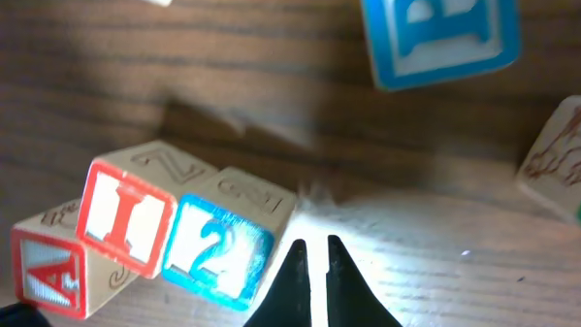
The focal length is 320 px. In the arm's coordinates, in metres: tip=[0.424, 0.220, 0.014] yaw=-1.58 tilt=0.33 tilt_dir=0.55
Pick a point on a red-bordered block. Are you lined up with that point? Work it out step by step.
Red-bordered block: pixel (128, 209)
Spot straight below the gripper: (317, 237)
Error right in the image ≈ -0.052 m
Error up in the image ≈ 0.018 m
Image right, in the arm's axes = (cos(yaw), sin(yaw)) = (cos(-1.58), sin(-1.58)) = (-0.009, -1.000)
Image up, in the arm's axes = (-sin(yaw), cos(yaw)) = (1.000, -0.009)
Move = error right × image right + error up × image up = -0.052 × (-0.009, -1.000) + 0.018 × (1.000, -0.009) = (0.018, 0.052) m
Target = tip + move = (0.424, 0.220) + (0.018, 0.052) = (0.442, 0.272) m
Distance to move = √(0.018² + 0.052²) = 0.055 m
Lined up (within 0.02 m)? 0.055 ≥ 0.02, so no
